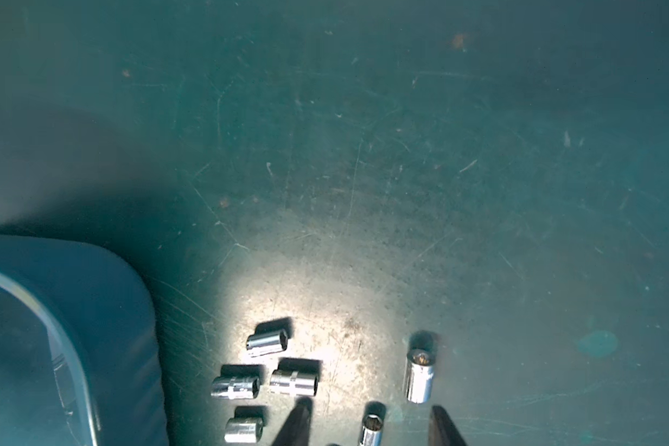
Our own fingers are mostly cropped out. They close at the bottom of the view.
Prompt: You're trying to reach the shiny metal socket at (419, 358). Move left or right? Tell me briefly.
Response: Right for the shiny metal socket at (419, 358).

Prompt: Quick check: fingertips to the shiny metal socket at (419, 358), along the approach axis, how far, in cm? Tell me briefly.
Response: It's 8.8 centimeters.

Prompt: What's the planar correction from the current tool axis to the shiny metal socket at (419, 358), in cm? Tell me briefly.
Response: It's 3.3 centimeters right and 5.8 centimeters down.

